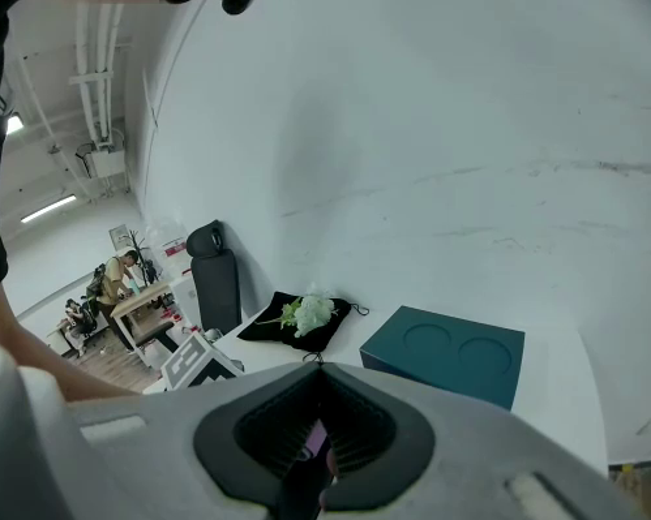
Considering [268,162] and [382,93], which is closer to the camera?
[382,93]

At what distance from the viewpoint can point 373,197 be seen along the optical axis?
0.411 m

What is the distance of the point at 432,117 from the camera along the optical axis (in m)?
0.282

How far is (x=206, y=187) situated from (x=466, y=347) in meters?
1.145

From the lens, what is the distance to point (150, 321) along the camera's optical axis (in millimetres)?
2691

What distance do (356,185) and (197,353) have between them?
416 mm

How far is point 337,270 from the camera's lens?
0.557 metres

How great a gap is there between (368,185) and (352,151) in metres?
0.082

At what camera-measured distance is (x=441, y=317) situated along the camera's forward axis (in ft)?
1.091

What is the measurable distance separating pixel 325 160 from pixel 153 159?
2104mm

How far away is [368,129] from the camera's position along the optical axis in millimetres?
359

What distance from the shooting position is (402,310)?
1.281ft

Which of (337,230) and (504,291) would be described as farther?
(337,230)

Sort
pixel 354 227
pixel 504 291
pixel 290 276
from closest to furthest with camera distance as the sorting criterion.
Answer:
pixel 504 291
pixel 354 227
pixel 290 276

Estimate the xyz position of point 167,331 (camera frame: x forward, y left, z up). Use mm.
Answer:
(917, 905, -402)

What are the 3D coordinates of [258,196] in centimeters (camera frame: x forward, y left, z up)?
(64.8, 22.8, 22.1)

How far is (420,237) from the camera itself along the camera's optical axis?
38.1 cm
